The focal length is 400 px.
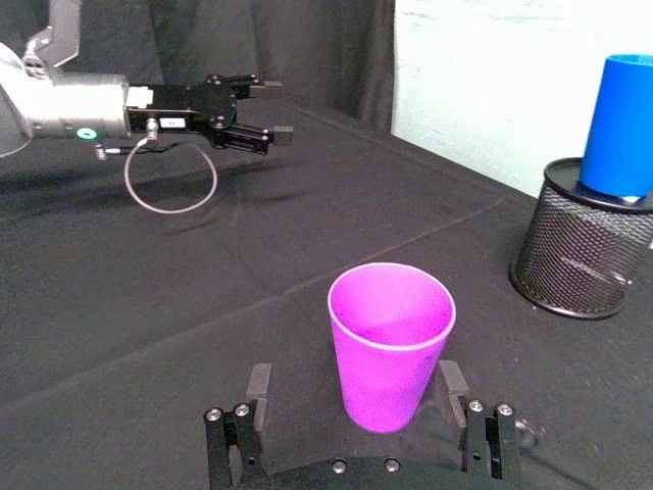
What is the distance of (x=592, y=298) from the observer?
299mm

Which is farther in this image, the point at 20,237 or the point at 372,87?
the point at 372,87

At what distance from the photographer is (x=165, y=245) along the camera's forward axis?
1.274 ft

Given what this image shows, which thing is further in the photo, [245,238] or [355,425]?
[245,238]

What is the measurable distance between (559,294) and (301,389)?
0.209 metres

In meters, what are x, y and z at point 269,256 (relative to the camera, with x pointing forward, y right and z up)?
(0.374, -0.052, -0.010)

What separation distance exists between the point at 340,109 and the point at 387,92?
13.5 centimetres

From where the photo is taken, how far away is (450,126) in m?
0.906

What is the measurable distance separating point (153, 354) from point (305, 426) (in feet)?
0.394

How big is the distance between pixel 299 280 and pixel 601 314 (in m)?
0.238

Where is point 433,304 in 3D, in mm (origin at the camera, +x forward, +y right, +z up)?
(215, 58, -32)

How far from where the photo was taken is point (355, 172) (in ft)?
1.767

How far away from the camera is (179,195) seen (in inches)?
18.50

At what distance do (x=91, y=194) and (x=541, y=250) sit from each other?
0.478 metres

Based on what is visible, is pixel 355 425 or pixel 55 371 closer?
pixel 355 425

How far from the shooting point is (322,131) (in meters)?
0.673

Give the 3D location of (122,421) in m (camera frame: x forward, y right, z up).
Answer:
(0.236, -0.120, -0.104)

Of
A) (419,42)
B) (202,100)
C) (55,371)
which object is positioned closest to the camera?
(55,371)

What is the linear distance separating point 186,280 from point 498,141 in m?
0.703

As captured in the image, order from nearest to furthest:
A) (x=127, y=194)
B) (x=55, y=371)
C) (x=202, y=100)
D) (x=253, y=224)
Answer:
(x=55, y=371) → (x=202, y=100) → (x=253, y=224) → (x=127, y=194)

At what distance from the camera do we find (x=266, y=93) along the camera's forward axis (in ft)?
1.420

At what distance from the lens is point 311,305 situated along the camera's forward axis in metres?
0.321

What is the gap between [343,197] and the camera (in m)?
0.476
